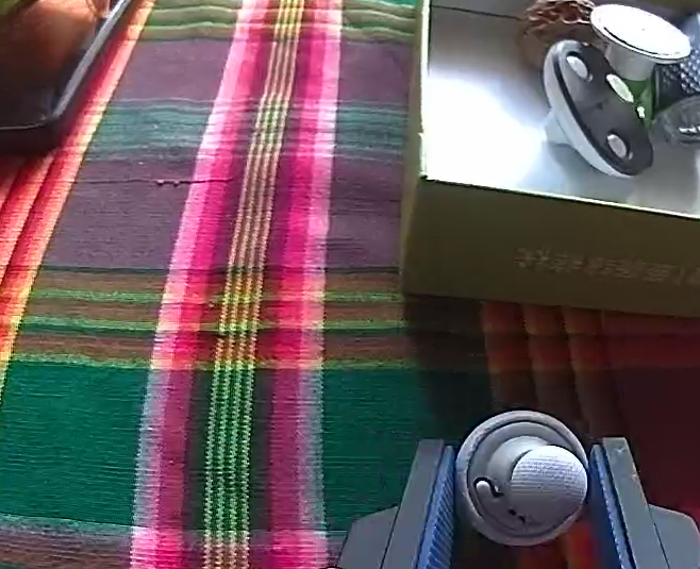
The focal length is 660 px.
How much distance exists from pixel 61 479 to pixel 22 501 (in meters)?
0.01

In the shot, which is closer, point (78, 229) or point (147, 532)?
point (147, 532)

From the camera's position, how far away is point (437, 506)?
0.324 feet

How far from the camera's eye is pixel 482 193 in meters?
0.13

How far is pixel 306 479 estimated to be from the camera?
0.13 meters

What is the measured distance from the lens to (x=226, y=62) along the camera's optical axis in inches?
8.40

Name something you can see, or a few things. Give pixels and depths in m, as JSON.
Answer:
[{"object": "black phone", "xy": [32, 37], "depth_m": 0.216}]

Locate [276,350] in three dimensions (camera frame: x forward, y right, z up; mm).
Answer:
(146, -17, -14)

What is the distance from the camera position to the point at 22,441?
129 mm

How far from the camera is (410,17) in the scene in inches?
9.27

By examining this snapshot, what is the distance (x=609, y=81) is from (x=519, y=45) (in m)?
0.06

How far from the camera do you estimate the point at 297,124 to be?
192 mm

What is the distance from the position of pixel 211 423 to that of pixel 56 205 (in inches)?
3.19

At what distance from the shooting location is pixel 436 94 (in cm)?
20.3

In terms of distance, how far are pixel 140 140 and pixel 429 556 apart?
14.8 cm

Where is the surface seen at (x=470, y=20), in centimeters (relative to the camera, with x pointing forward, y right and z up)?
(23.6, 4.3, 10.2)

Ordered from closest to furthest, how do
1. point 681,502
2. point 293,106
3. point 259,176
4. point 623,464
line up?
point 623,464 → point 681,502 → point 259,176 → point 293,106

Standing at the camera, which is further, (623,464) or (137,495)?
(137,495)
